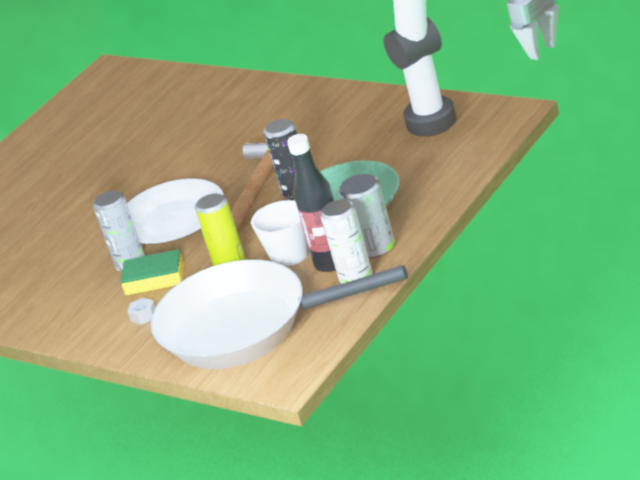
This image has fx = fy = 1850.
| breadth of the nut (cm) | 4 |
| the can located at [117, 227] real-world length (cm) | 12 |
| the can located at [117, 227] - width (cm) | 5 |
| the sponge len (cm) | 10 |
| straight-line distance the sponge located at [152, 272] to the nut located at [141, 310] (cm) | 9 |
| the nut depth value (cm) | 292 |
